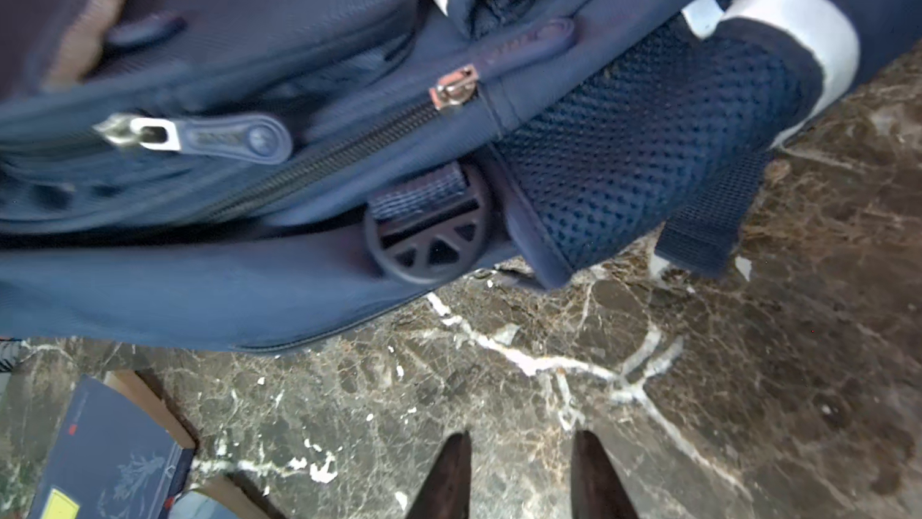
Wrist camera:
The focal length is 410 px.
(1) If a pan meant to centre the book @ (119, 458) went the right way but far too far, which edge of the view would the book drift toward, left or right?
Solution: right
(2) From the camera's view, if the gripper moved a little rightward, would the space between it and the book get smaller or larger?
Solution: larger
